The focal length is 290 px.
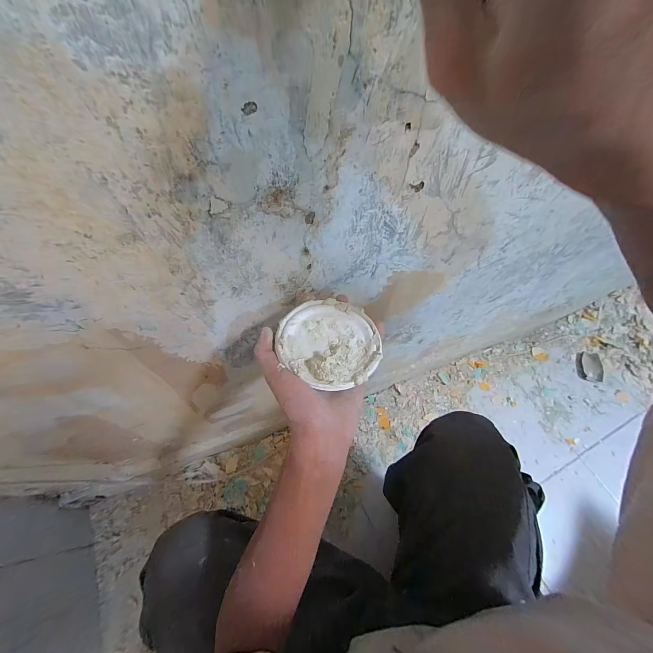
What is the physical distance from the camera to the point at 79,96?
14.4 cm

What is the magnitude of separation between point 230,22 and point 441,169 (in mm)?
207

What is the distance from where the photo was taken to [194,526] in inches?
14.71

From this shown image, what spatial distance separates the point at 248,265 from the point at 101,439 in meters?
0.480

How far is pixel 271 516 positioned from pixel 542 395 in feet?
3.181

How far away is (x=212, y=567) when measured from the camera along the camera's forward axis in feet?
1.143

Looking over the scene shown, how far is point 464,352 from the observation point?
3.054ft

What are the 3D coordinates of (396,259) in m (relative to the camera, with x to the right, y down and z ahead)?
(0.092, -0.088, 0.377)

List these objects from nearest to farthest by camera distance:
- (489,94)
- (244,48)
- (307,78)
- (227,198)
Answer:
(489,94) < (244,48) < (307,78) < (227,198)

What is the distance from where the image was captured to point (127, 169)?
17.7cm

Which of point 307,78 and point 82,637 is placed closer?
point 307,78

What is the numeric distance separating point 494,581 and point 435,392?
55.2cm

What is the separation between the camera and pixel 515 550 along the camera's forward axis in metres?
0.366

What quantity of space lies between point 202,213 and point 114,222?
0.191 feet

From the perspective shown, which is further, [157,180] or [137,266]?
[137,266]

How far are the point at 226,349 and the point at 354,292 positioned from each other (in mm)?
193

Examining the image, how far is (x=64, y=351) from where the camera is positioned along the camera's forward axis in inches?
10.97

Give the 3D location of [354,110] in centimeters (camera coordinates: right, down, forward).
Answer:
(1.9, -15.0, 20.0)

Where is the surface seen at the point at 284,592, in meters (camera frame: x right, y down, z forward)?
(-0.040, 0.254, 0.275)

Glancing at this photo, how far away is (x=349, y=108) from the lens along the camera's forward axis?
0.198m

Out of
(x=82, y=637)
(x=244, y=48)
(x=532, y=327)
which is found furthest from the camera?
(x=532, y=327)

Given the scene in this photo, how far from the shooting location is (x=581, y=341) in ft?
3.342

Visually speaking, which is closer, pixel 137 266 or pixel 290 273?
pixel 137 266
